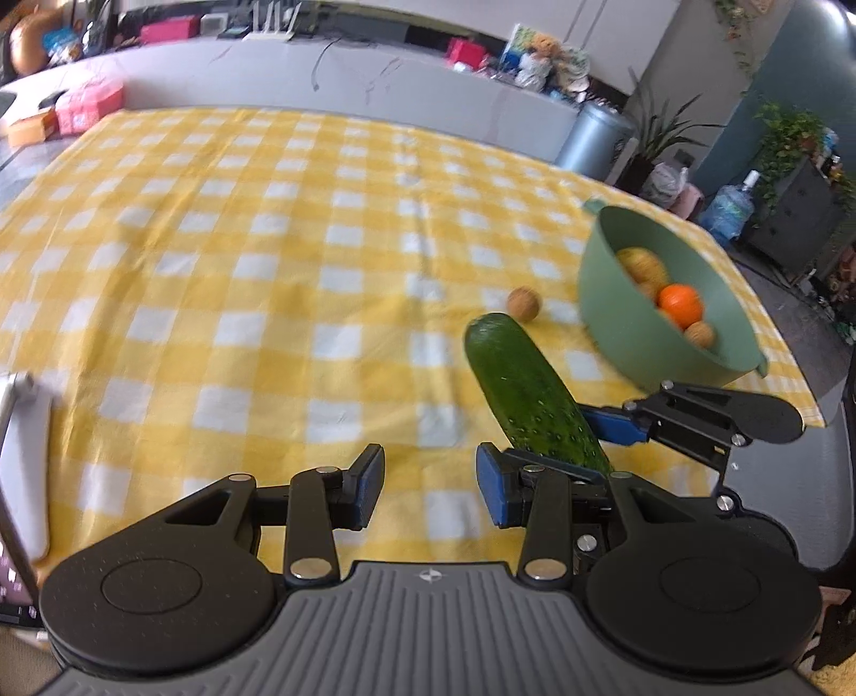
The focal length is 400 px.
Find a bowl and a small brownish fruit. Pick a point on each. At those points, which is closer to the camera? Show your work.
Bowl: at (634, 337), depth ≈ 25.9 cm
Small brownish fruit: at (524, 303), depth ≈ 29.2 cm
Comparison: 25.9 < 29.2
Closer: bowl
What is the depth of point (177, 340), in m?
0.208
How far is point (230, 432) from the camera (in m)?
0.189
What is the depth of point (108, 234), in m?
0.236
